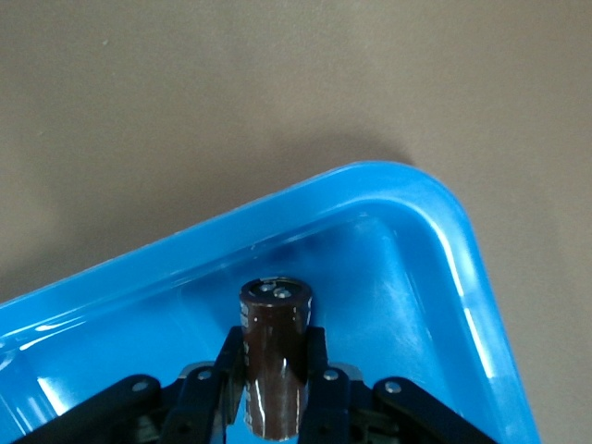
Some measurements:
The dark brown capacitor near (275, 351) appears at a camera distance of 0.138 m.
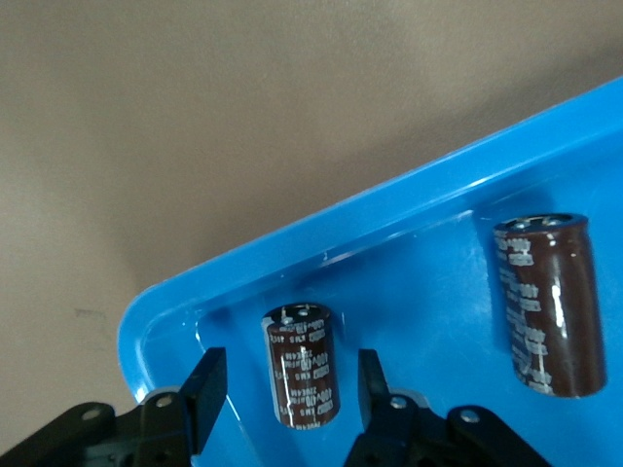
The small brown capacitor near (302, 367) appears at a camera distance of 0.148 m.
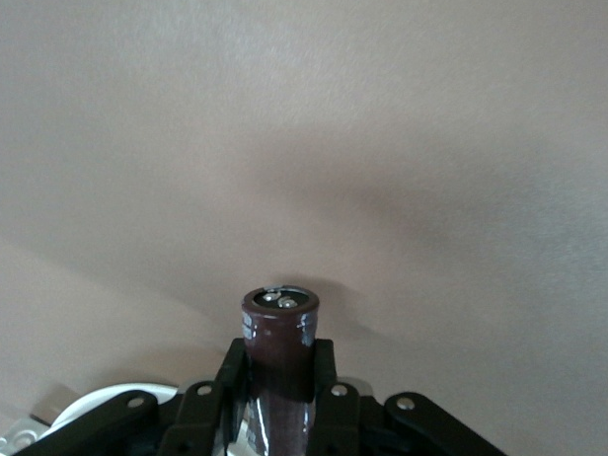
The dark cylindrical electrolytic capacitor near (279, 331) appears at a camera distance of 0.133 m.
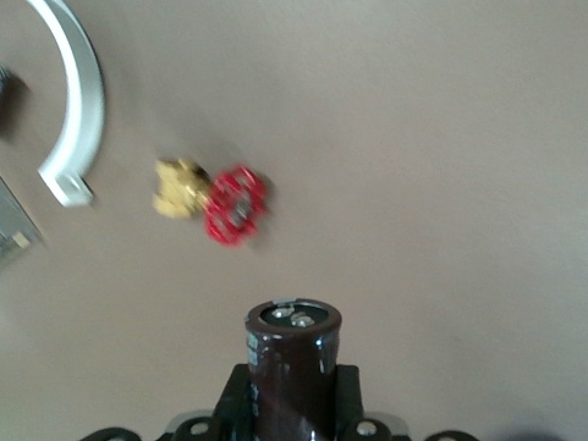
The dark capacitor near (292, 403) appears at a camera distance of 0.137 m.
